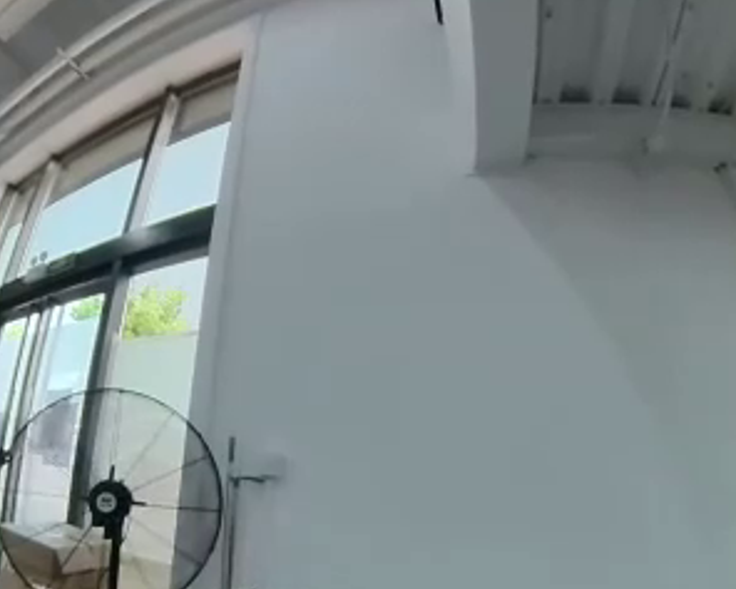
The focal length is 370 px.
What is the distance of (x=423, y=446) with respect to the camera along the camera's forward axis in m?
1.112

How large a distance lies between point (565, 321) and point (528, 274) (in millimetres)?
198

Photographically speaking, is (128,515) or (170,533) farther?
(170,533)

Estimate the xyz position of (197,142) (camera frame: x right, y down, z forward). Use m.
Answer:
(-1.101, -1.111, 2.478)

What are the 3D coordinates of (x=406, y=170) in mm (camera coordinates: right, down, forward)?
(165, -504, 1623)

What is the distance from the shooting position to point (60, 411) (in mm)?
1599

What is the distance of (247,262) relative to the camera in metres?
1.523

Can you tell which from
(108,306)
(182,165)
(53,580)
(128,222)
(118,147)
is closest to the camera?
(53,580)

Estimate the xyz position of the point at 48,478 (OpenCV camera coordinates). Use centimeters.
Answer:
(-178.0, 97.0, 143.9)

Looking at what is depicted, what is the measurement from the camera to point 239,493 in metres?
1.081

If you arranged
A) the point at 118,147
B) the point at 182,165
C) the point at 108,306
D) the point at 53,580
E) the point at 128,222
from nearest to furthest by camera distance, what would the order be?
the point at 53,580 < the point at 108,306 < the point at 128,222 < the point at 182,165 < the point at 118,147

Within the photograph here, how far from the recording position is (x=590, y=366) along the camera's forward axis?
3.869 ft

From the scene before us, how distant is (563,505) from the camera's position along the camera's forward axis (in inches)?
39.01

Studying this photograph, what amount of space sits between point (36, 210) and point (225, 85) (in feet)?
6.540

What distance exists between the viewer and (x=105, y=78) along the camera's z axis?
2.730 metres

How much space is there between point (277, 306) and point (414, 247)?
0.543 metres

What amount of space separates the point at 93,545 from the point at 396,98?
2405 mm

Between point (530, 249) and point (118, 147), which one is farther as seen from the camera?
point (118, 147)

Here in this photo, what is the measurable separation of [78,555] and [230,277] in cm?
130.3

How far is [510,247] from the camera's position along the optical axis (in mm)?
1401

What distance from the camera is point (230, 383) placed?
1276 millimetres

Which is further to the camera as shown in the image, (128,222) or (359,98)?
(128,222)

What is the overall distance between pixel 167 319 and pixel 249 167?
2.885 ft
